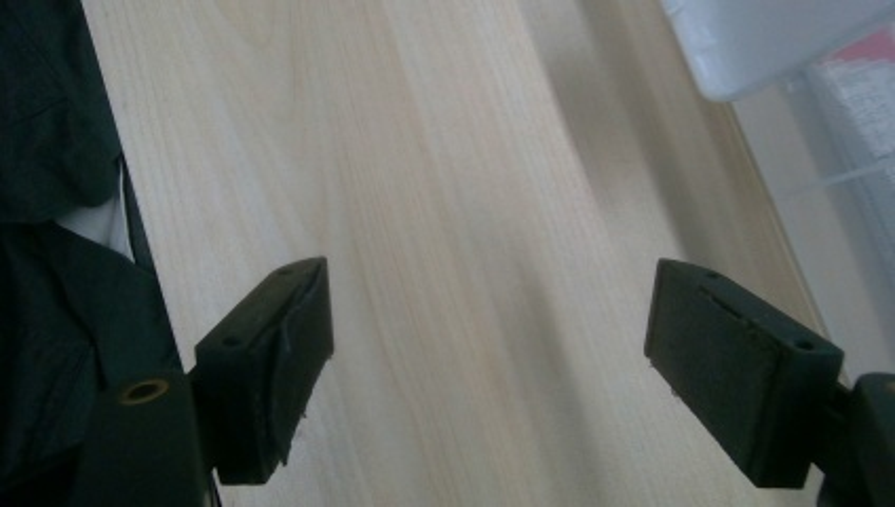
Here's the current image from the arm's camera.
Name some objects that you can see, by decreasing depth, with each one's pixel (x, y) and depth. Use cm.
black cloth: [79, 317], 24.8 cm
clear plastic container: [733, 49], 10.4 cm

